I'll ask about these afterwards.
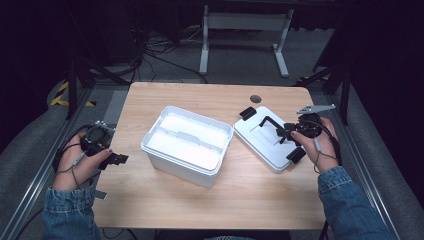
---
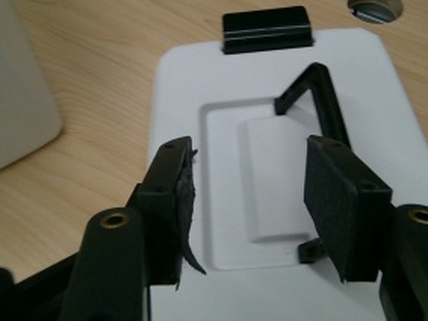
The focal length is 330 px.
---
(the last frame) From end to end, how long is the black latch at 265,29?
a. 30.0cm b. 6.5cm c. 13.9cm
b
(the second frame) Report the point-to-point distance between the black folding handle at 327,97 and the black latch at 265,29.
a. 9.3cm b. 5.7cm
a
